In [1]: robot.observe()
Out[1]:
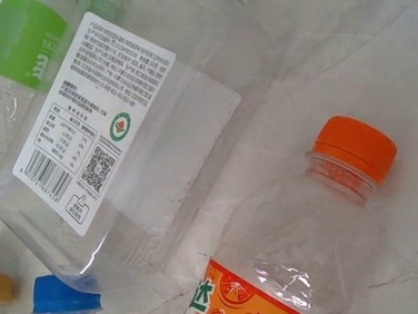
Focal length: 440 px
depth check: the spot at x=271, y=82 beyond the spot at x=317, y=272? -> Yes
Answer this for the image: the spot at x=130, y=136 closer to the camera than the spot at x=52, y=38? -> Yes
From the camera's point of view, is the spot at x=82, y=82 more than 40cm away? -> No
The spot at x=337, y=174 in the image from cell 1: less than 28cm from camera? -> Yes
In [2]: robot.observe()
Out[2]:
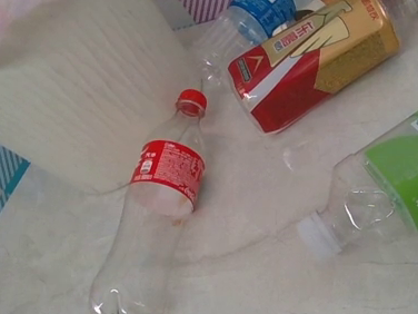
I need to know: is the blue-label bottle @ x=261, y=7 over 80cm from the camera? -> No
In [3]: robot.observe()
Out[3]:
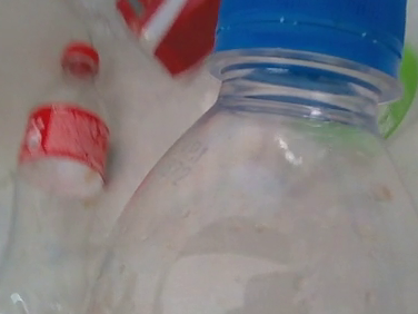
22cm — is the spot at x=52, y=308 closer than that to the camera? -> No
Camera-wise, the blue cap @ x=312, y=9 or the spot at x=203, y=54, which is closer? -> The blue cap @ x=312, y=9 is closest.
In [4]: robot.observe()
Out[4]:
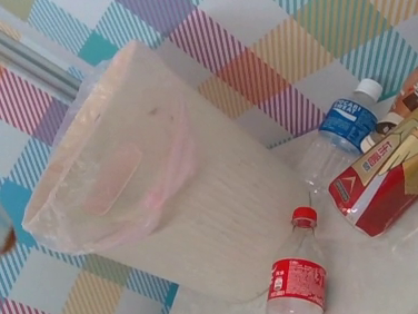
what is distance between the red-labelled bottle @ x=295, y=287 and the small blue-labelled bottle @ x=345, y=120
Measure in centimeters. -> Around 21.4cm, point to point.
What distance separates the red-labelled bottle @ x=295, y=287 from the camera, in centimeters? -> It's 44.6cm away.
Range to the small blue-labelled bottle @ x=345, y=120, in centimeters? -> Estimated at 52.9cm.
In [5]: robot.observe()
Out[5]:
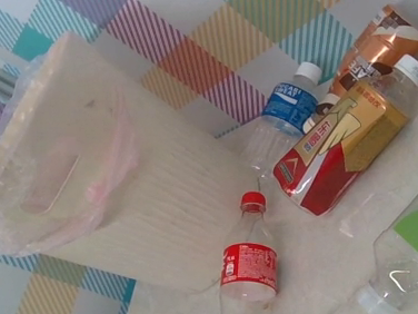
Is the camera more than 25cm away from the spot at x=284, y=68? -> Yes
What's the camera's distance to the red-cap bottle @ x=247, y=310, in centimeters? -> Looks like 46.3cm.
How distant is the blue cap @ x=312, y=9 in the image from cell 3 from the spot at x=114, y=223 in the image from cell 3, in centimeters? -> It comes to 27.5cm.
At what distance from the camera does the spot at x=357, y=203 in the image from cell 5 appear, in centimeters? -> The camera is 44.8cm from the spot at x=357, y=203 in the image from cell 5.
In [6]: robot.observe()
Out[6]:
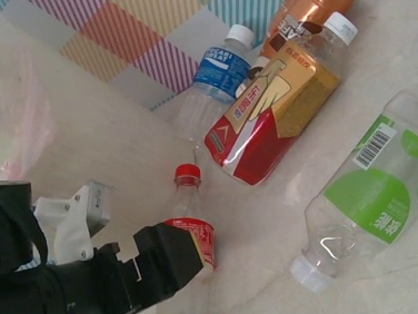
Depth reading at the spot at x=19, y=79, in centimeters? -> Maybe 43.0cm.
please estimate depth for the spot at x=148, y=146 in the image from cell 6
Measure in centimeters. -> About 52.9cm from the camera.
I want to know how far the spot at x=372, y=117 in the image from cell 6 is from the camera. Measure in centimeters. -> Maybe 39.0cm.
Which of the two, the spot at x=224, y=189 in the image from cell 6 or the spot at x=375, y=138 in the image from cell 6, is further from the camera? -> The spot at x=224, y=189 in the image from cell 6, I'd say.
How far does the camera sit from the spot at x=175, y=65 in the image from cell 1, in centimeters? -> 17.7cm or so.
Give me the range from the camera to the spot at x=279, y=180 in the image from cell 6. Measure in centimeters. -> Close to 45.0cm.
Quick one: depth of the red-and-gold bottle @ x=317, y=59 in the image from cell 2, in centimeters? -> 36.2cm.
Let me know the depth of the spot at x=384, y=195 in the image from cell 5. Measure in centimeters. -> Looks like 42.3cm.
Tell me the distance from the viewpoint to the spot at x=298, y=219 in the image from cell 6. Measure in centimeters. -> It's about 40.7cm away.
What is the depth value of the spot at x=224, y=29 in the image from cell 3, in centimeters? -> Its depth is about 9.2cm.
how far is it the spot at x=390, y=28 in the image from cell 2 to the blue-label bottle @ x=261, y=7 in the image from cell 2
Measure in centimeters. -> Just about 15.2cm.
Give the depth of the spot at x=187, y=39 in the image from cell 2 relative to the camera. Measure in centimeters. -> Somewhere near 64.3cm.
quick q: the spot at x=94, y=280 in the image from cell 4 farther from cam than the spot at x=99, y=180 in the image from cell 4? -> Yes
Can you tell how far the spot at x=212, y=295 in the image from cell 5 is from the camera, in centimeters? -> That's 57.6cm.
